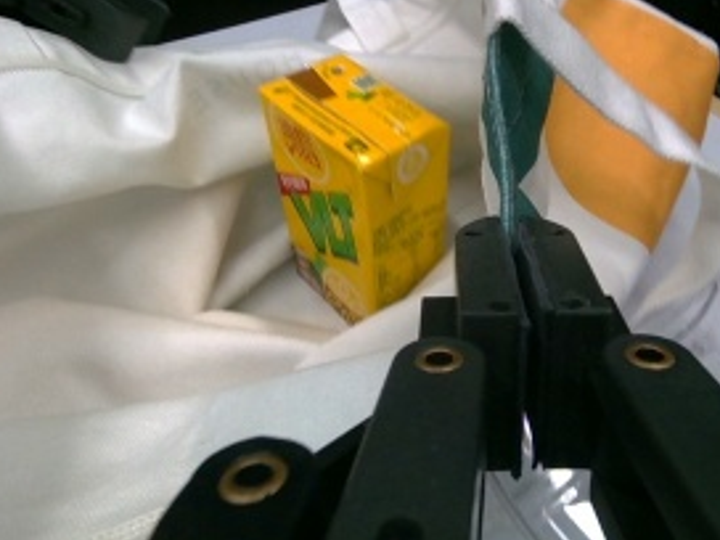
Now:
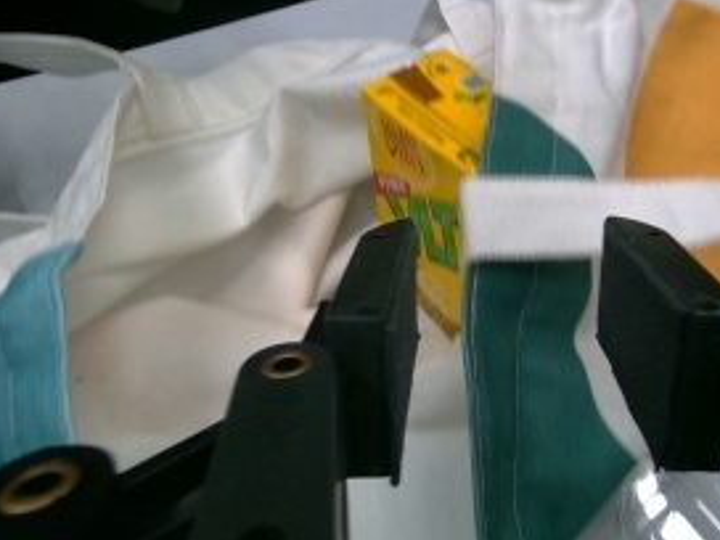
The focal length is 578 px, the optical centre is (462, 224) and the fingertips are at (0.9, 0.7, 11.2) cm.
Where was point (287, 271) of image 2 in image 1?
[180, 265]
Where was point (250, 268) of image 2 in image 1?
[133, 257]
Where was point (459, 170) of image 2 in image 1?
[348, 160]
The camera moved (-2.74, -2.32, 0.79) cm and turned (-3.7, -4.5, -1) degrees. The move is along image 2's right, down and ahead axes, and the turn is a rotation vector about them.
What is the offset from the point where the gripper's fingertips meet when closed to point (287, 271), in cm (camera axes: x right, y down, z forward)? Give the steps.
In image 1: (180, 265)
Lens distortion: small
Without the rotation = (180, 265) rotated by (3.7, 4.5, 1) degrees = (234, 222)
Shift in x = 234 - 287 = -53 px
Pixels from centre = 234 - 462 = -228 px
Depth = (focal length * move right - pixels from centre * move ahead) / shift = (578 * (-2.74) - (-228) * 0.79) / (-53) = (-1583.72 - (-180.12)) / (-53) = -1403.6 / (-53) = 26.5 cm
Right of the camera = (x - centre x) * depth / focal length = (287 - 462) * 26.5 / 578 = -8.0 cm
Down from the camera = (y - centre y) * depth / focal length = (271 - 224) * 26.5 / 578 = 2.2 cm
From the fingertips = (right, down, depth) - fingertips = (-8.0, 2.2, 26.5) - (0.9, 0.7, 11.2) = (-8.9, 1.5, 15.3) cm
Is that point where the fingertips would close? no
